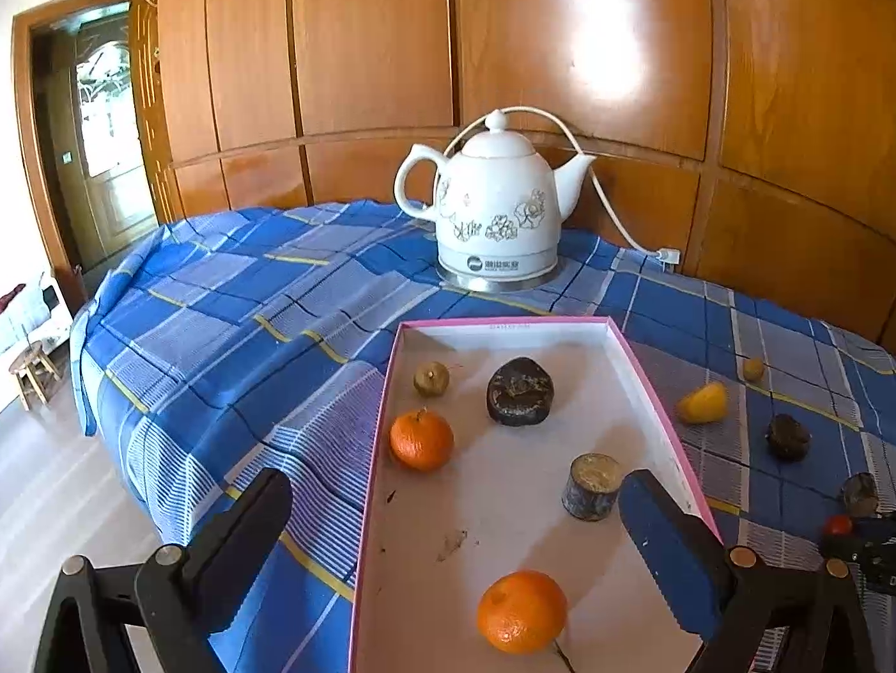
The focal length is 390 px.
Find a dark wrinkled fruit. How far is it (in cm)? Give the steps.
Pixel: (519, 389)
Edges: (519, 357), (519, 427)
Apparent size = 427 - 357 = 70 px
Physical size ≈ 4.9 cm
Depth = focal length · physical size / apparent size = 390 · 4.9 / 70 = 27.3 cm
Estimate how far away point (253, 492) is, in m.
0.085
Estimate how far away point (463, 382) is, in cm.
31.2
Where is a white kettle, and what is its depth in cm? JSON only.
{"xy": [495, 209], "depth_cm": 38.3}
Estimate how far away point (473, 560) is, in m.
0.195
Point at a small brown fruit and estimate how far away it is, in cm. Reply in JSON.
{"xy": [431, 377], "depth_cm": 28.7}
